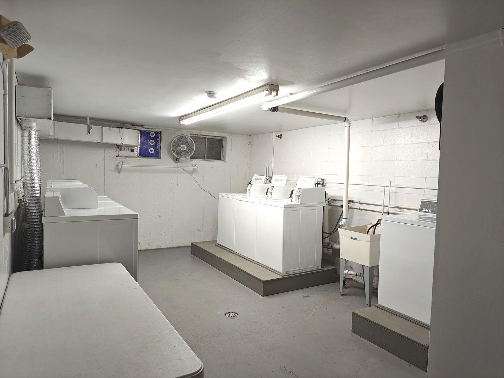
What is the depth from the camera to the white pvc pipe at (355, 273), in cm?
432.2
